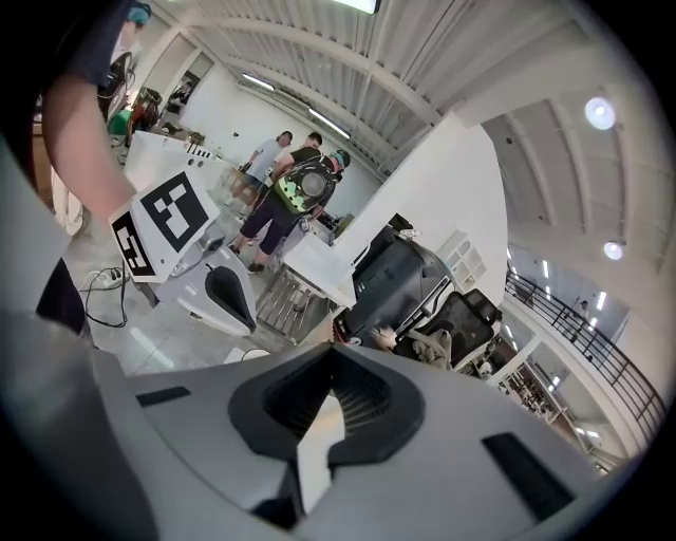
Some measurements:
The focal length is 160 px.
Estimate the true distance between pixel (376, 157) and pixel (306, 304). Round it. Pixel (376, 157) and pixel (306, 304) sit about 423 centimeters from each other.
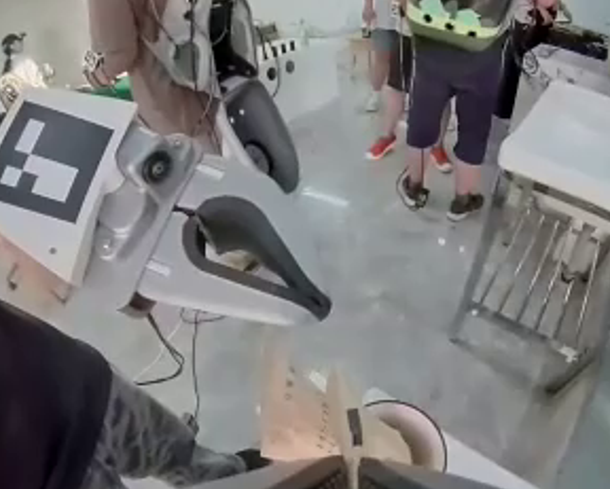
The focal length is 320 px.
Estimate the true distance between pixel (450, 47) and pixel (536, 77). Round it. Pixel (450, 47) and pixel (536, 77) sit about 51 centimeters from each other.
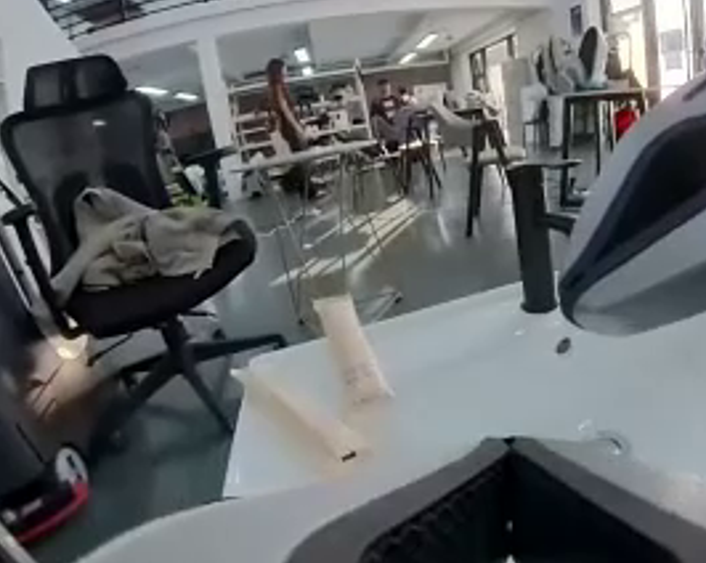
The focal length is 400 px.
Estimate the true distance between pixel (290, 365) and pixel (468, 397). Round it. Pixel (290, 365) and pixel (468, 397) sit about 21 centimeters from each other.
